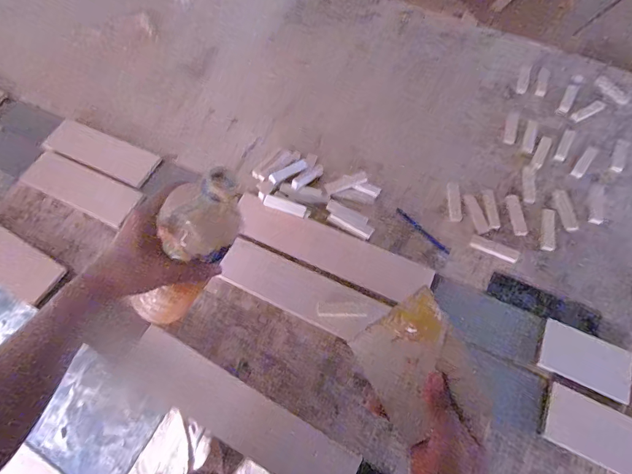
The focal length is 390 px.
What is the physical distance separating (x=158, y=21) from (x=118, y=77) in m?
0.23

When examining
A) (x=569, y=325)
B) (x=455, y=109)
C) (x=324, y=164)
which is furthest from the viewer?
(x=455, y=109)

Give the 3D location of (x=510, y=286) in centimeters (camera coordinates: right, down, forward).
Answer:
(35.8, 9.1, 74.5)

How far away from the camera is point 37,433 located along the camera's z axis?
1.26 metres

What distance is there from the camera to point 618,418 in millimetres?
635

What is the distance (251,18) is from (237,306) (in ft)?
2.85

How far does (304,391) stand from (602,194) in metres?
0.74

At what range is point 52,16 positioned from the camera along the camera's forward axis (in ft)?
3.44

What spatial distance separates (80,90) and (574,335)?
122.1cm

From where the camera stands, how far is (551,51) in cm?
105.2

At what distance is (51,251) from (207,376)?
77.0 centimetres

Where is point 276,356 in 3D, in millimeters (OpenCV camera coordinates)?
(-72, 212, 697)

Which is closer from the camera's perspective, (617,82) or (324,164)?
(324,164)

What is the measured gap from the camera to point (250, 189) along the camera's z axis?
0.82 m

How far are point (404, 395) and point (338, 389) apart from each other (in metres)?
0.11

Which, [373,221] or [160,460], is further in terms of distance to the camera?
[160,460]

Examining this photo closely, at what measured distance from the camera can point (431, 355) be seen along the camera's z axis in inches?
26.91

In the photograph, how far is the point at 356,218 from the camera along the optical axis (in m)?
0.81

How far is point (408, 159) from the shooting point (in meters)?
0.89

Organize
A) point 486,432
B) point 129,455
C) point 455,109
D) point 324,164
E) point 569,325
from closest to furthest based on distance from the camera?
point 486,432, point 569,325, point 324,164, point 455,109, point 129,455

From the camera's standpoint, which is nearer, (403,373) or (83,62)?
(403,373)

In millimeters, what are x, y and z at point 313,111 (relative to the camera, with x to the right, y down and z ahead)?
(-7, -315, 963)

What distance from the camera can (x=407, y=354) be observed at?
2.239 ft
